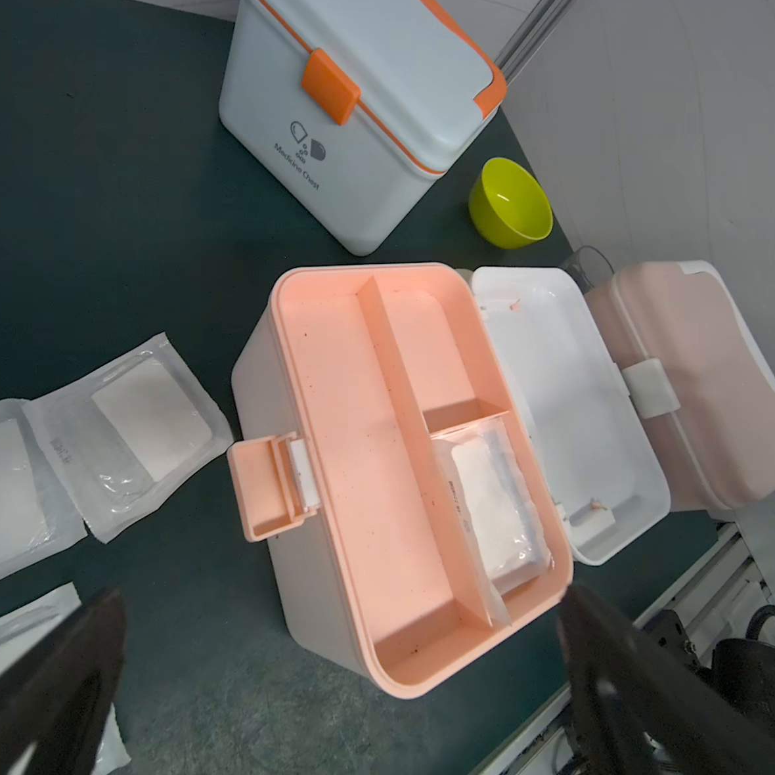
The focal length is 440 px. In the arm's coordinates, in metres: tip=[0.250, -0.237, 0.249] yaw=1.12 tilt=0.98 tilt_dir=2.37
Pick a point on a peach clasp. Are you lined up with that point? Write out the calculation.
Peach clasp: at (263, 492)
Going straight down, the gripper lands at: (184, 601)
Gap right in the picture ≈ 0.017 m
Gap up in the picture ≈ 0.048 m
Picture right, in the arm's axes = (cos(yaw), sin(yaw)) = (cos(1.12), sin(1.12)) = (0.436, 0.900)
Picture up, in the arm's axes = (-sin(yaw), cos(yaw)) = (-0.900, 0.436)
Move = gap right * picture right + gap up * picture up = 0.017 * (0.436, 0.900) + 0.048 * (-0.900, 0.436) = (-0.036, 0.036) m
Target = tip + move = (0.250, -0.237) + (-0.036, 0.036) = (0.214, -0.201) m
Length of the move = sqrt((-0.036)^2 + 0.036^2) = 0.051 m
Lined up (within 0.02 m)? 0.051 >= 0.02, so no
